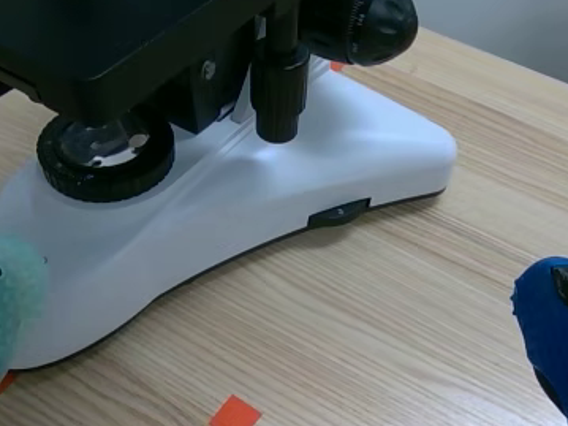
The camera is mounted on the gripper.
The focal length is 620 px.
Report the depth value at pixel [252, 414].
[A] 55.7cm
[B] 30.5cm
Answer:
B
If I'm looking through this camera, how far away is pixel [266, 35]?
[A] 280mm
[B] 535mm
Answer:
A
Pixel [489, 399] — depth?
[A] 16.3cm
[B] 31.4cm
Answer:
B
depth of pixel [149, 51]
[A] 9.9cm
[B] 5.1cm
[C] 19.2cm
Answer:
C
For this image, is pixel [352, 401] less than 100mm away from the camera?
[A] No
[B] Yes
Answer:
A
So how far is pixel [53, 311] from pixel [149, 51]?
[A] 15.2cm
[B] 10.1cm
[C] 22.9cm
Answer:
A
